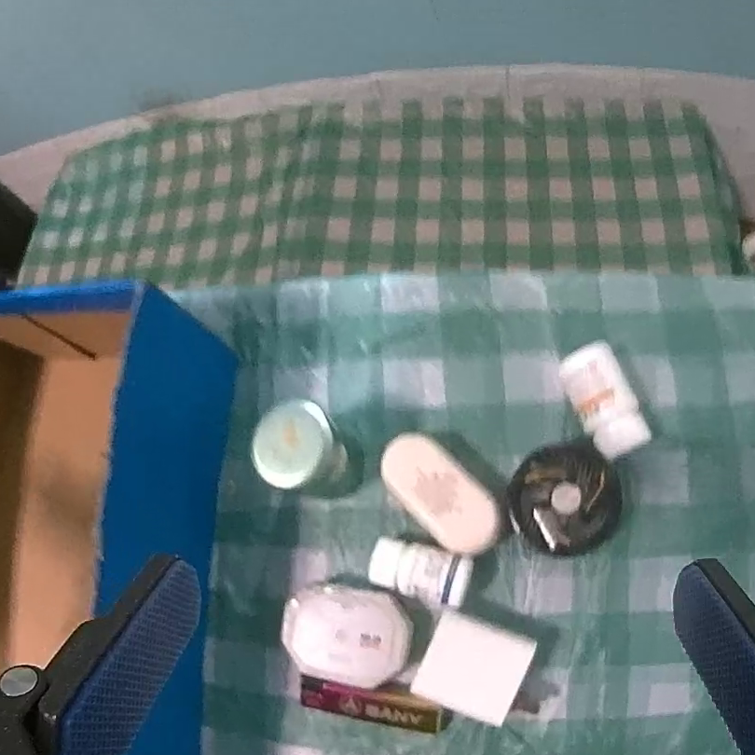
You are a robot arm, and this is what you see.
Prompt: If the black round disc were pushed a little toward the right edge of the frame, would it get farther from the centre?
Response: yes

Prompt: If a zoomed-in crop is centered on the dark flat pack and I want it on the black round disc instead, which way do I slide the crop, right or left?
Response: right

